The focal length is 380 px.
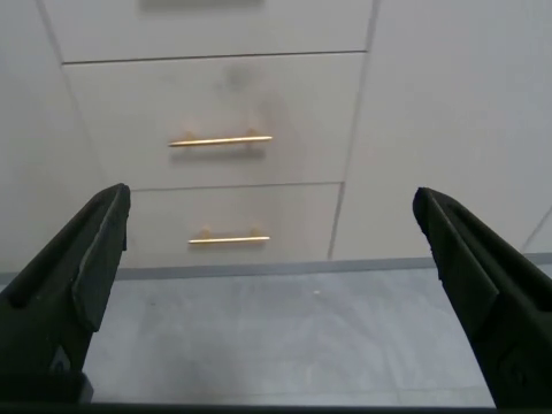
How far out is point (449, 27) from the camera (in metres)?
0.509

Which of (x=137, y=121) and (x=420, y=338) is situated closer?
(x=137, y=121)

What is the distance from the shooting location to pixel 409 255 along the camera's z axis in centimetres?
86.8

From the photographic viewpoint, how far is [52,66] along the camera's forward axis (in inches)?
19.08

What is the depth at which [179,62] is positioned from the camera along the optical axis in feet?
1.642

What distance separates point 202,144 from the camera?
571mm

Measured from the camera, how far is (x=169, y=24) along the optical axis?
0.466 m

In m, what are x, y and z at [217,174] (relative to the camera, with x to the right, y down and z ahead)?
(-0.101, -0.057, 0.645)

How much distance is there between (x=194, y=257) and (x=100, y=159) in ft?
0.988

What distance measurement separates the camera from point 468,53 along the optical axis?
0.537 metres

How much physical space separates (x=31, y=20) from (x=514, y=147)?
751 mm

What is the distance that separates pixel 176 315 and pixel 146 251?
15.9 centimetres

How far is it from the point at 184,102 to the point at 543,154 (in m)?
0.613

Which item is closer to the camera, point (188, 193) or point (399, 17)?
point (399, 17)

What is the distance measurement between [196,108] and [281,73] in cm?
13.4

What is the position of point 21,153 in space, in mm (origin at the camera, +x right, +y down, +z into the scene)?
(-413, -87, 578)

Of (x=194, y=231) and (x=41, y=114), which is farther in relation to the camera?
(x=194, y=231)

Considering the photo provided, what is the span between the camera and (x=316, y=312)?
0.832 m

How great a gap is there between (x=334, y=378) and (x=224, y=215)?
38.0 centimetres

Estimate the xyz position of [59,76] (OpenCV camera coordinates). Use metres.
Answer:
(-0.299, -0.181, 0.495)

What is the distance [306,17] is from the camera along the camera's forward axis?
48.0cm
